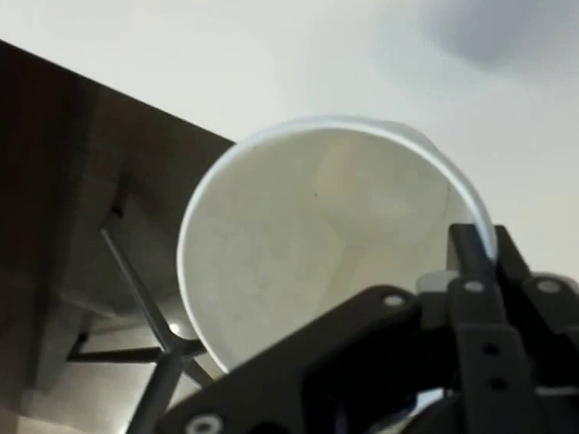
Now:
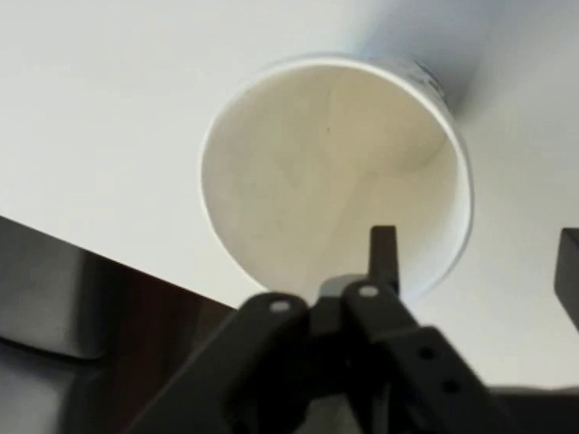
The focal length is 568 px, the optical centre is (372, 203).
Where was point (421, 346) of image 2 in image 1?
on the gripper
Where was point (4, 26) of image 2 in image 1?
out of view
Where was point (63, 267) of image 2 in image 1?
out of view
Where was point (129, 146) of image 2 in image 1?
out of view
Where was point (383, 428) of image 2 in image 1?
on the gripper
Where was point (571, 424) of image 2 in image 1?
on the gripper
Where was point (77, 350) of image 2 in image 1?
out of view
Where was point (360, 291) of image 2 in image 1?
on the gripper
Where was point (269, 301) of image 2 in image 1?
on the gripper
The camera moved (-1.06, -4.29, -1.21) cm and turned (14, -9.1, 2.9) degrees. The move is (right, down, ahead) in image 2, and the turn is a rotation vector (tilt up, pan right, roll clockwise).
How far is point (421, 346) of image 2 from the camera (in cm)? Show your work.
Match in image 1: it moves with the camera, so can't triangulate
Depth by eye ≈ 9.8 cm
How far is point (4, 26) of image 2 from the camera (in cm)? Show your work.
Match in image 1: out of view, so can't triangulate
Depth by eye ≈ 30.6 cm
